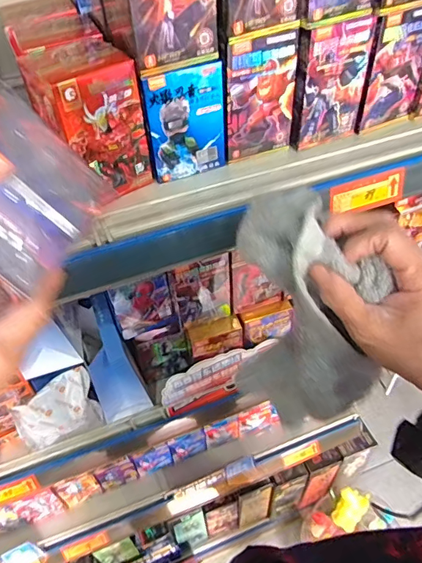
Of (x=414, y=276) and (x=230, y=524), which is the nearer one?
(x=414, y=276)

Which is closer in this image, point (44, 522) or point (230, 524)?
point (44, 522)

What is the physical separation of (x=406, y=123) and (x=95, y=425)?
56.4cm

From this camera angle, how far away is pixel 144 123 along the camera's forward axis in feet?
1.34

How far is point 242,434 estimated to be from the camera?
0.99 m

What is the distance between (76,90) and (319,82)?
0.760 ft

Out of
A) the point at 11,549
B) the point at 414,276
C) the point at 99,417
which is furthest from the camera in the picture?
the point at 11,549

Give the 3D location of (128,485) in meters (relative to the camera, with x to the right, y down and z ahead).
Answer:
(-0.171, 0.423, 0.938)

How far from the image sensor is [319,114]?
1.546 feet

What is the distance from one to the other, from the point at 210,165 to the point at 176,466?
72.1cm

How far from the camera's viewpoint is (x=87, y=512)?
2.994 feet

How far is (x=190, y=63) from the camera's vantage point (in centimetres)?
38.6

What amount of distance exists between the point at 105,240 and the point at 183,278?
153 millimetres

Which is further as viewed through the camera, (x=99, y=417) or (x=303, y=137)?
(x=99, y=417)

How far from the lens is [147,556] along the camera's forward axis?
103.3 cm

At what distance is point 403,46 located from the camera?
454 mm

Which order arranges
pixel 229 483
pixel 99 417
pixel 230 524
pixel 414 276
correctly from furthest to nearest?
1. pixel 230 524
2. pixel 229 483
3. pixel 99 417
4. pixel 414 276

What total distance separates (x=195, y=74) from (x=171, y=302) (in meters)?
0.29

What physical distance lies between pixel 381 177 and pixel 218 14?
0.23m

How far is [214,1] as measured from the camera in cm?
36.2

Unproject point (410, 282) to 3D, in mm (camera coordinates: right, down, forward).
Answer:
(119, 1, 269)

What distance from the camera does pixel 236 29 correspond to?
1.221 feet

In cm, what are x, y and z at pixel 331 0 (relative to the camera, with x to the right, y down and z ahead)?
(10.2, -23.8, 38.4)
